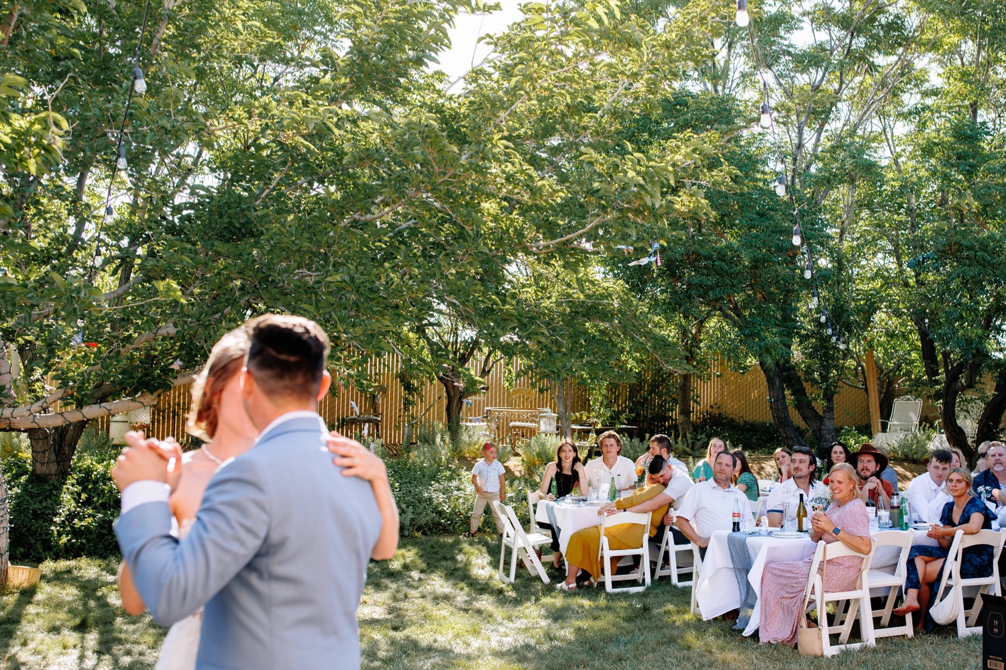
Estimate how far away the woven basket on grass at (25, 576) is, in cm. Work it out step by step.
Opposite edges: (7, 576), (40, 576)
True span: about 27.8 cm
Span in the image = 40 - 7 = 33 px
Focal length: about 850 px
Depth = focal length * true span / span in the image = 850 * 27.8 / 33 = 716.1 cm
